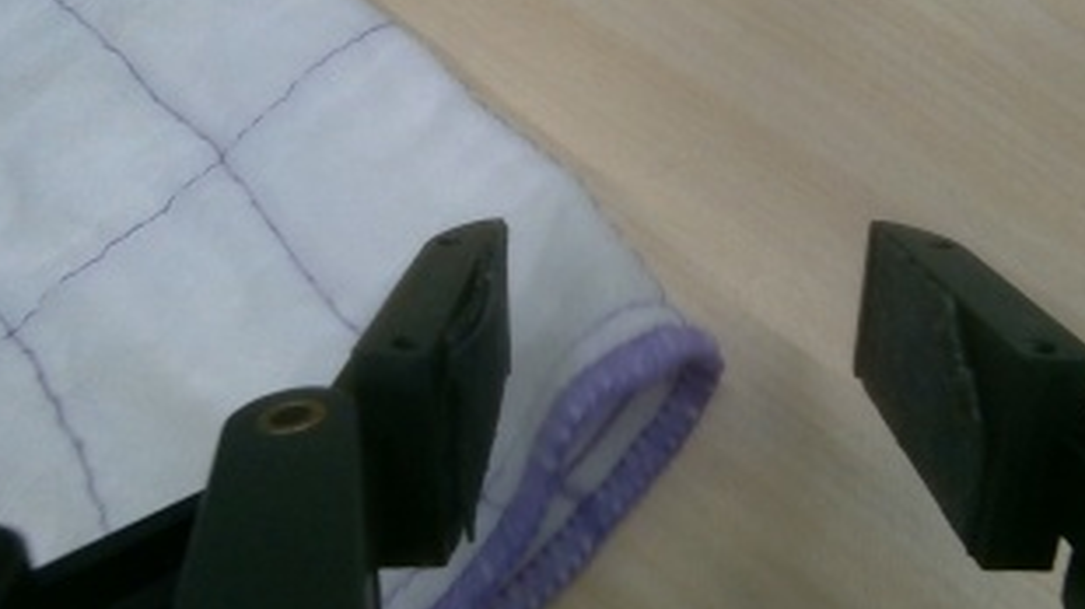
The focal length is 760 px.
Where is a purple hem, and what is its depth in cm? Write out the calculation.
Pixel: (505, 586)
Edge pixels: (528, 467), (607, 531)
Size in pixels = √((607 − 528)² + (531 − 467)²) = 102 px
Physical size ≈ 1.7 cm
Distance = focal length × physical size ÷ size in pixels = 760 × 1.7 ÷ 102 = 12.7 cm
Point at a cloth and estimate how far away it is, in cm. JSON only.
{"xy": [180, 145], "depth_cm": 15.5}
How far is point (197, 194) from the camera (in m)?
0.151
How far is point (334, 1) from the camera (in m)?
0.165
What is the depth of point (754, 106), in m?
0.150
